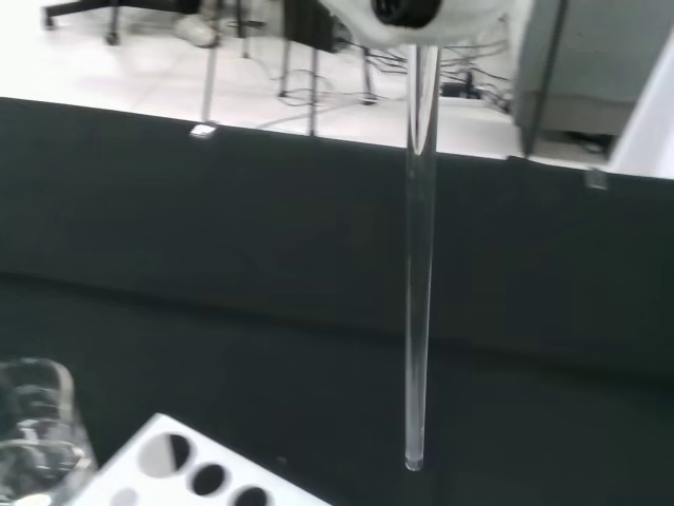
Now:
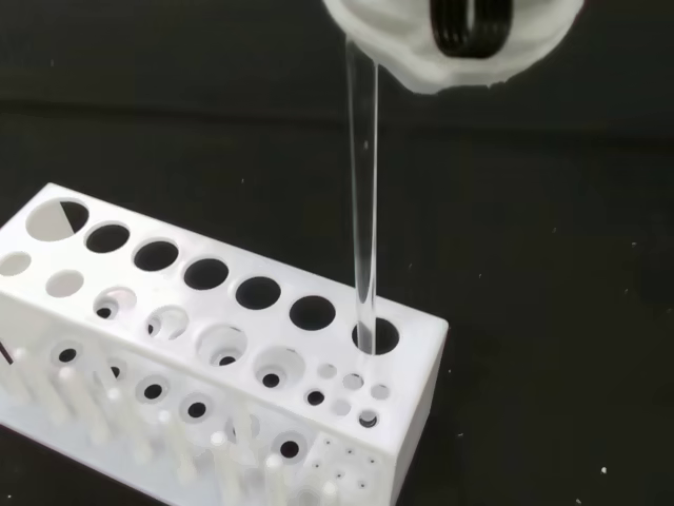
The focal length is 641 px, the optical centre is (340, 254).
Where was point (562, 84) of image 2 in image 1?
[623, 317]
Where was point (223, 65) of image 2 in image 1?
[306, 268]
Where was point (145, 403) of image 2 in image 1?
out of view
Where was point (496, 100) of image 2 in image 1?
[560, 327]
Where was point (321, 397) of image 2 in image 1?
out of view
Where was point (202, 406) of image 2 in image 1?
out of view
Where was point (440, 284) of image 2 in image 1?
out of view
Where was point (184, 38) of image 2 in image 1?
[272, 237]
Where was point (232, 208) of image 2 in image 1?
[308, 421]
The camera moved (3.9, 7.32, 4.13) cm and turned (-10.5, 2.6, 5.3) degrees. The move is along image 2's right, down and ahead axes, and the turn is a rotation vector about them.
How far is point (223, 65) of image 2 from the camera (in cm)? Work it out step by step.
Same point in image 1: (306, 268)
Lens distortion: small
Without the rotation = (306, 268) rotated by (10.5, -2.6, -5.3) degrees = (272, 154)
Shift in y = 154 − 65 = 89 px
Pixels from centre = 154 − 254 = -100 px
Depth = (focal length × move down − pixels from centre × move ahead) / shift = (641 × 7.32 − (-100) × 4.13) / 89 = (4692.12 − (-413)) / 89 = 5105.12 / 89 = 57.4 cm
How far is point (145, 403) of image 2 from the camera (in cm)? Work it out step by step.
Same point in image 1: out of view, so can't triangulate
Estimated depth ≈ 36.3 cm
